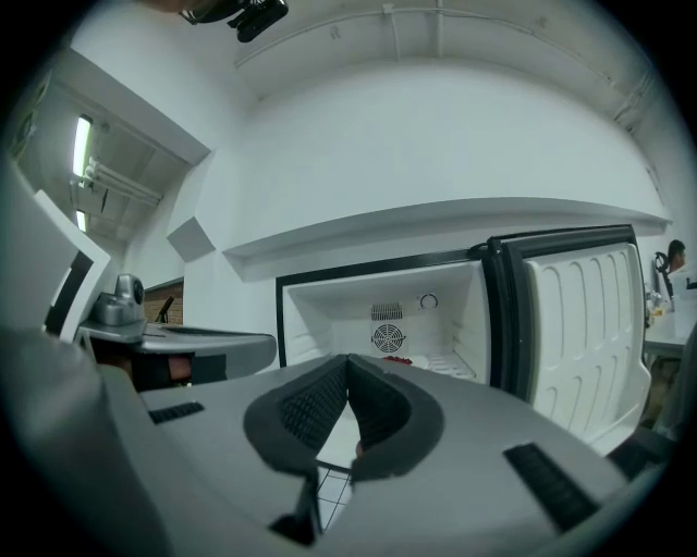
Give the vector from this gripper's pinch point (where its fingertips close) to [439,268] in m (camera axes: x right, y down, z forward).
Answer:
(0.149, -0.066, 0.132)

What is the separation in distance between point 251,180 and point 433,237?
0.944 meters

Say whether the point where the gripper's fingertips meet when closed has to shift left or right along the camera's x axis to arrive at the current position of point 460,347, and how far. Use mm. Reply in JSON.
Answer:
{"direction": "right", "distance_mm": 252}

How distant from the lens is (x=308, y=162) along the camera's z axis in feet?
2.091

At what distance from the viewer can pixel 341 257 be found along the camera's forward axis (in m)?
0.685

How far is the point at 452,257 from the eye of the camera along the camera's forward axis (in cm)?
23.2

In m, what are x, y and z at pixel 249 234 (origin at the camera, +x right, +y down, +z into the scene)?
(-0.444, -0.189, 0.663)

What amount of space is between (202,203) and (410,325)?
101.5 cm

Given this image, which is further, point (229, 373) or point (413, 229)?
point (413, 229)

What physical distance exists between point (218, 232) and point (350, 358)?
925 millimetres

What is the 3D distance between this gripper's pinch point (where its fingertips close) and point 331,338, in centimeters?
40.3

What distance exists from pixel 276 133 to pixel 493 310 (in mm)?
1263

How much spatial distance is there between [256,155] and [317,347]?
1.080 meters

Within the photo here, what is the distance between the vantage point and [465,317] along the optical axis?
0.890 feet

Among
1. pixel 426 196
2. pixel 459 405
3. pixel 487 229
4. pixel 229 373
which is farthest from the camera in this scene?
pixel 487 229

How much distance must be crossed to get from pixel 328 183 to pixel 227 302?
733 millimetres

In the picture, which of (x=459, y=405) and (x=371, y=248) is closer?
(x=459, y=405)

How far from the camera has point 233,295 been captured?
74.9 centimetres

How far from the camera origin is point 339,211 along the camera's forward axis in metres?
0.559

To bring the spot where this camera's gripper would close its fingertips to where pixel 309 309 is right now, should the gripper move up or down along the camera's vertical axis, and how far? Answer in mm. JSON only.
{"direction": "down", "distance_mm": 30}

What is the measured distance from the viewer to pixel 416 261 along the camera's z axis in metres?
0.250

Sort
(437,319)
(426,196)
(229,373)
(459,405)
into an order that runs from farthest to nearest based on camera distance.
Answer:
(426,196)
(437,319)
(229,373)
(459,405)

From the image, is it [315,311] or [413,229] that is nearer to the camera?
[315,311]

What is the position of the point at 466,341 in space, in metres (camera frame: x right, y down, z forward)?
(0.230, 0.127, 0.269)

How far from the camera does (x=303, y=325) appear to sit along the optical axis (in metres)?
0.371

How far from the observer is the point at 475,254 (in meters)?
0.219

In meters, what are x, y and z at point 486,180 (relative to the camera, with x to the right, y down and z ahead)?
(0.491, -0.346, 0.435)
